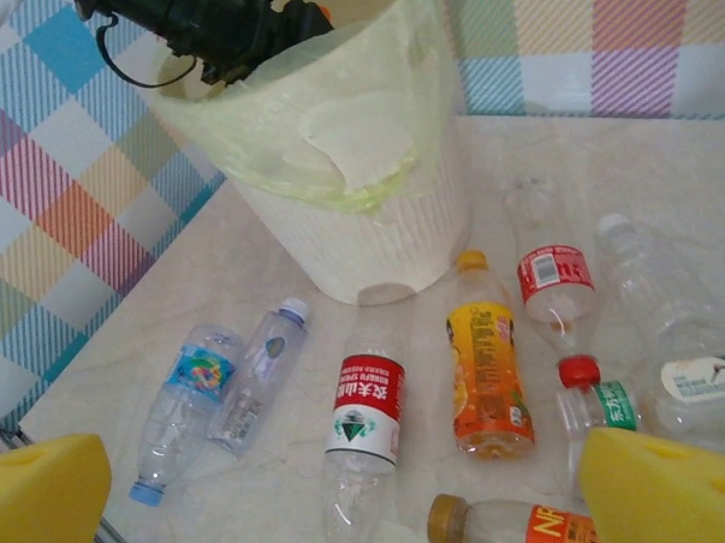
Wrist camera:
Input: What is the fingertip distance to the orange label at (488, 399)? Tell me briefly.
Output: Estimated at 31.5 cm.
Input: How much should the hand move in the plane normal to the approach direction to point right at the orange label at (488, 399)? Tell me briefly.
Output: It's 12.0 cm to the right and 18.1 cm down.
